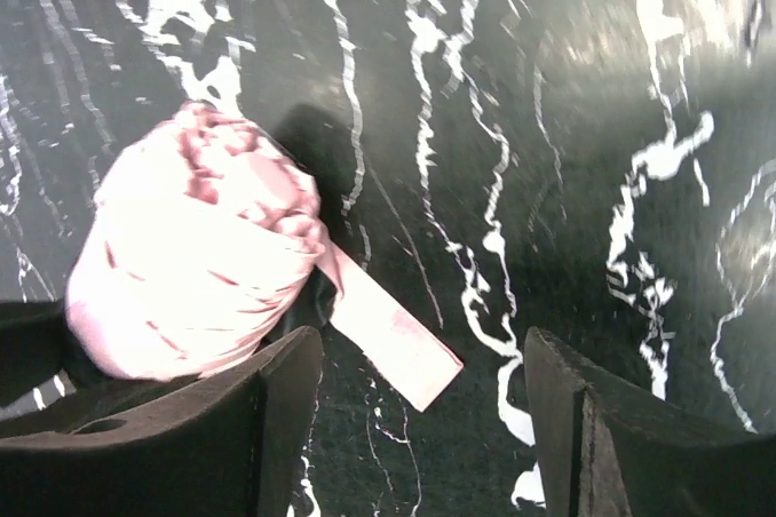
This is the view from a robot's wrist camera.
Measured left/right from the fingertips, the pink fabric at <207, 245> sits 0.065 meters to the left.
The approach depth from the fingertips to the pink fabric at <207, 245> is about 0.024 meters.
